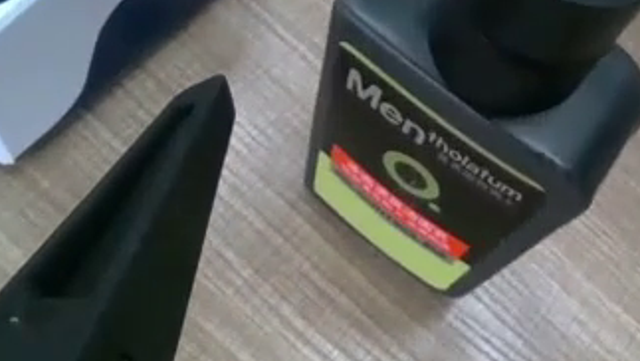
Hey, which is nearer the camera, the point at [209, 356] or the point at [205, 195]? The point at [205, 195]
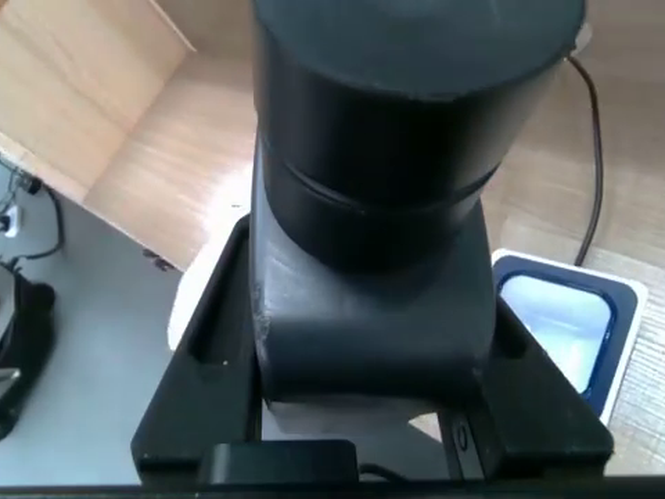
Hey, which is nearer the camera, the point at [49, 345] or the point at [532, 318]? The point at [532, 318]
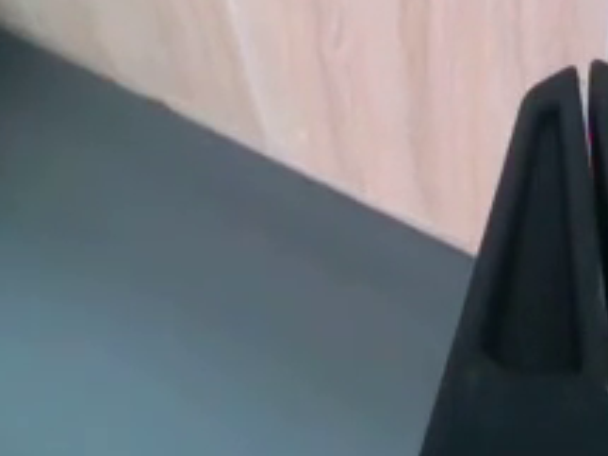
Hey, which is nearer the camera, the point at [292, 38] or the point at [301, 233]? The point at [292, 38]
